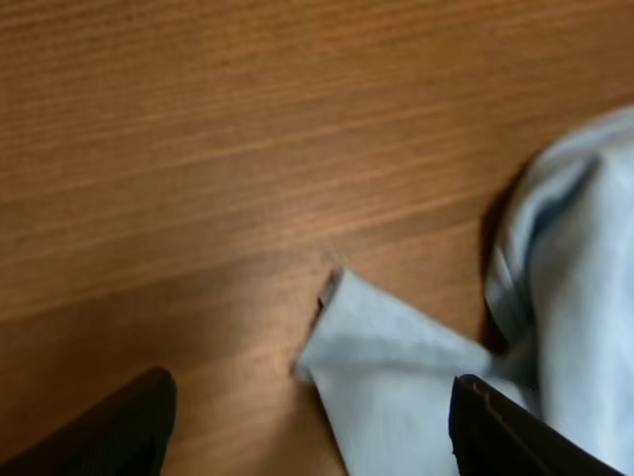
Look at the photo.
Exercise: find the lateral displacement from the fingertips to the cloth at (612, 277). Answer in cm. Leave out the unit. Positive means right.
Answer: 10.5
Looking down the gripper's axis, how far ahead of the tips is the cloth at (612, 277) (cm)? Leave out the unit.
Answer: 5.8
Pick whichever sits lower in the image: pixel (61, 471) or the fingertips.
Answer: pixel (61, 471)
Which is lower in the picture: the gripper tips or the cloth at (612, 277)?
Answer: the gripper tips
